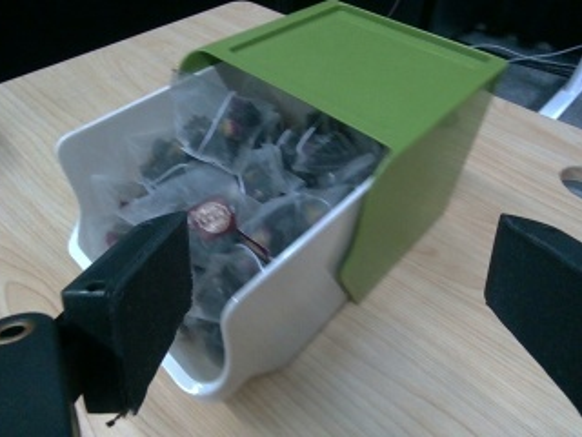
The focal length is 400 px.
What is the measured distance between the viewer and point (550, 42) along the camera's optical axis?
5.921ft

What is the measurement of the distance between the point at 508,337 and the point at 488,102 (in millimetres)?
148

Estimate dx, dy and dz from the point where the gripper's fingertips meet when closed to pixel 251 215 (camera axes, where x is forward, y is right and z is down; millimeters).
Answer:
(75, -30, -10)

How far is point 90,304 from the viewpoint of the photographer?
6.3 centimetres

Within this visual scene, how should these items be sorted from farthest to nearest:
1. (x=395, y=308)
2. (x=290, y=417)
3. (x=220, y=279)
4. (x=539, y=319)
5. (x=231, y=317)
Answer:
(x=395, y=308) → (x=290, y=417) → (x=220, y=279) → (x=231, y=317) → (x=539, y=319)

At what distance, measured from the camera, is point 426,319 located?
256mm

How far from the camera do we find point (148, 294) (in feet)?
0.246

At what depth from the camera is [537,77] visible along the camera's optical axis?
5.552 feet

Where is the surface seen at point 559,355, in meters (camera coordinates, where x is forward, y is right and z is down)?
(0.074, 0.052, 0.026)

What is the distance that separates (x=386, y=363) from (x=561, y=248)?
0.180 m

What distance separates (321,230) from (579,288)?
9.8 cm

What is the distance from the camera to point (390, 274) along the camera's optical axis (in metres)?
0.279

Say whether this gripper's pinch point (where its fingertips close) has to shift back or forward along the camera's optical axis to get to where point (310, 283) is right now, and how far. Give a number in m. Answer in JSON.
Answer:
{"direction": "forward", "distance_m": 0.073}

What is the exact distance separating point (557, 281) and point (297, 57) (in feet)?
0.656

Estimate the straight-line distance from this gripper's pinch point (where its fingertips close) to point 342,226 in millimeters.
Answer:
64

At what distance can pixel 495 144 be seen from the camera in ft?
1.258

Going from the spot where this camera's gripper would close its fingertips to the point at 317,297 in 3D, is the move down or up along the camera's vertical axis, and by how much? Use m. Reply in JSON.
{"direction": "down", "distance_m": 0.033}

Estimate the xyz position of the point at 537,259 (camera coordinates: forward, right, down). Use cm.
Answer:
(7.9, 5.0, 0.8)

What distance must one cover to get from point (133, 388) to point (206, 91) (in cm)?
20.6

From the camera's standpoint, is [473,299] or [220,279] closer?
[220,279]

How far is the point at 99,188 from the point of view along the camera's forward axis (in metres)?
0.221

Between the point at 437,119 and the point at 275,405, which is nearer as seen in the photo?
the point at 437,119

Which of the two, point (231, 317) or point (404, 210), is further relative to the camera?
point (404, 210)

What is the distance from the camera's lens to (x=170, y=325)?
85mm

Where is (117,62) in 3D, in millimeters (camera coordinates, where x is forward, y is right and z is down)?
(487, -213, -191)

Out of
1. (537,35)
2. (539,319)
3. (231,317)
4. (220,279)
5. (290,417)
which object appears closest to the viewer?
(539,319)

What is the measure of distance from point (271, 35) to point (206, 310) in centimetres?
17.7
